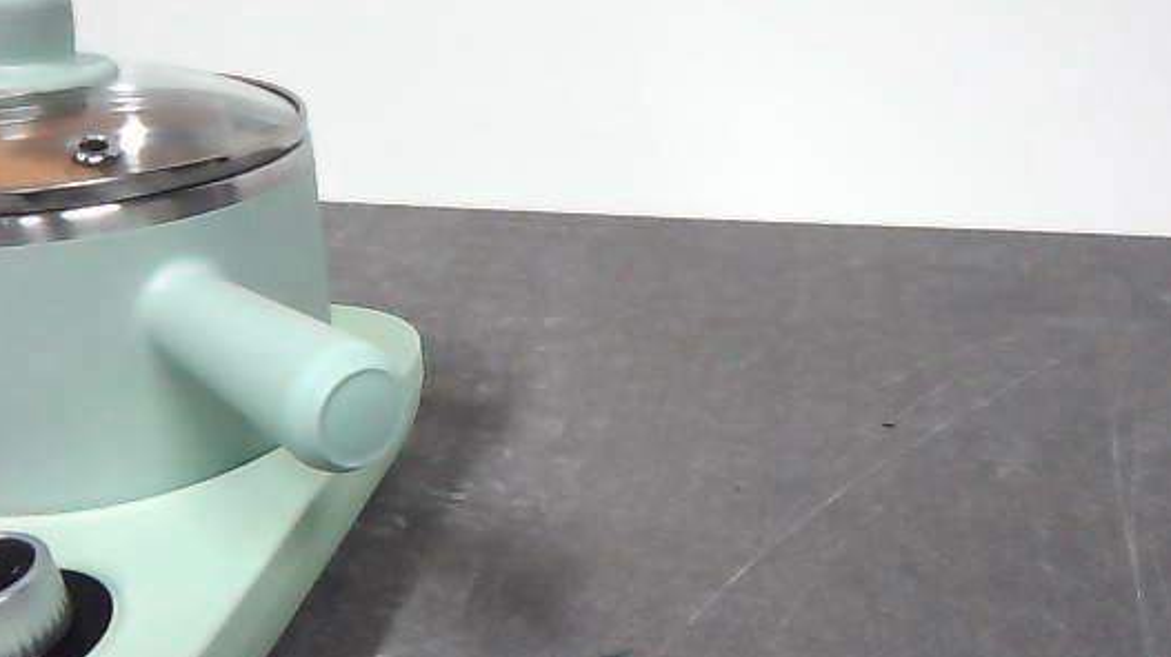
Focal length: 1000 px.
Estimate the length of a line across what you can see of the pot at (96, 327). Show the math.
Real size ≈ 13.6 cm
Edges: (125, 63), (132, 498)
Size in pixels = √((132 - 125)² + (498 - 63)²) = 435 px
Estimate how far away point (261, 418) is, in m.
0.23
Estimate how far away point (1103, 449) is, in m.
0.43
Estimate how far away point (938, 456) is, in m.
0.42
